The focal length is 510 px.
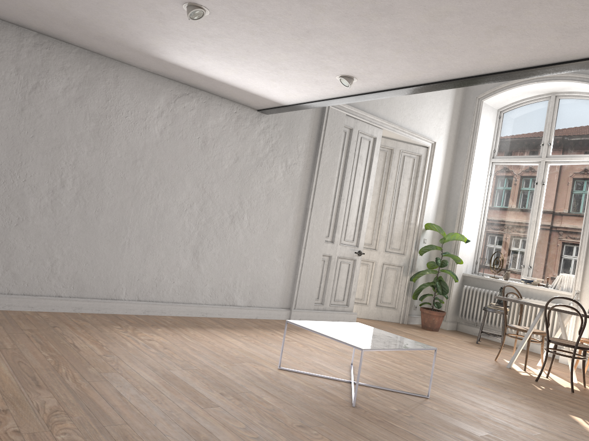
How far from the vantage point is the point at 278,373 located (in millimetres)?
3939

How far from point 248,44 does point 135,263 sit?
8.41ft

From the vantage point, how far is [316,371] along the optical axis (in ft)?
13.8

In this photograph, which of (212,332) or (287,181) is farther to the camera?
(287,181)

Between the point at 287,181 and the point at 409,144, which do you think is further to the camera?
the point at 409,144

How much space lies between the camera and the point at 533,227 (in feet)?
25.6

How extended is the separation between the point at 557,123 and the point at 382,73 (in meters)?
4.99

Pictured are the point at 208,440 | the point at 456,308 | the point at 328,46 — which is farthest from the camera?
the point at 456,308

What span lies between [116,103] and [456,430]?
4.11m

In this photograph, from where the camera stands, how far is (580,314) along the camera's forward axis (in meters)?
5.07

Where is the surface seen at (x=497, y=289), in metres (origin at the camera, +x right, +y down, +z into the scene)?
(3.14, 1.00, 7.88)

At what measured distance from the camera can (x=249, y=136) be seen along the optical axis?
596cm

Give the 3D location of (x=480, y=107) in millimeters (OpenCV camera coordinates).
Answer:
(3004, -1901, 8259)

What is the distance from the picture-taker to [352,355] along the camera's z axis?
4.61 meters

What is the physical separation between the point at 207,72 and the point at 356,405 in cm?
325

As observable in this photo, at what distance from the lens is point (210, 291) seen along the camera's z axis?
5.81 meters

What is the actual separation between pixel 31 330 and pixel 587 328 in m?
6.41

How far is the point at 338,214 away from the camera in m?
6.98

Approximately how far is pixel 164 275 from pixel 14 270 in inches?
56.5

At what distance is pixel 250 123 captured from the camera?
595 cm

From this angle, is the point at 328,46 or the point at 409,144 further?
the point at 409,144

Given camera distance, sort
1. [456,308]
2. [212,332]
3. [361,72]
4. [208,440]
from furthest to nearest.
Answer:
[456,308] > [212,332] > [361,72] > [208,440]

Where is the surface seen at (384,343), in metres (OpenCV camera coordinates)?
(0.67, 0.88, 3.79)
